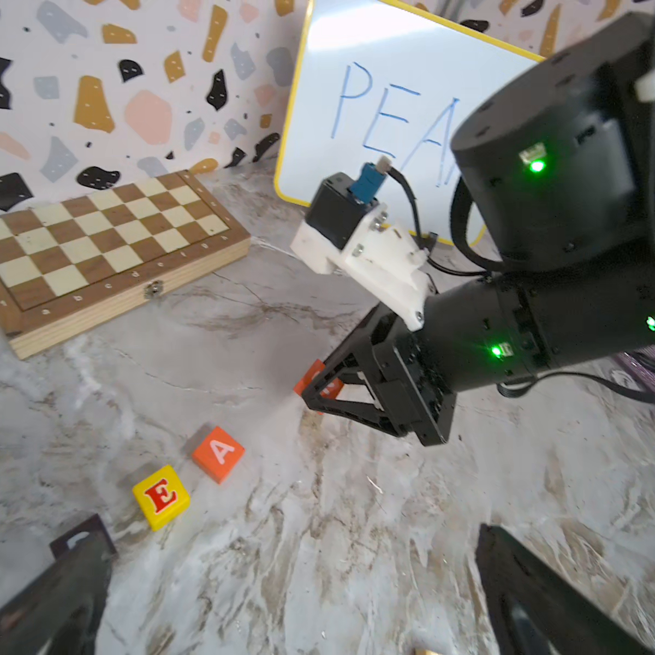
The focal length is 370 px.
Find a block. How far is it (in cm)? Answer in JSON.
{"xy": [163, 499], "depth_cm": 25.3}
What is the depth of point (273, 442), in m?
0.317
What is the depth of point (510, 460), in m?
0.374
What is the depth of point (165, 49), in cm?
39.0
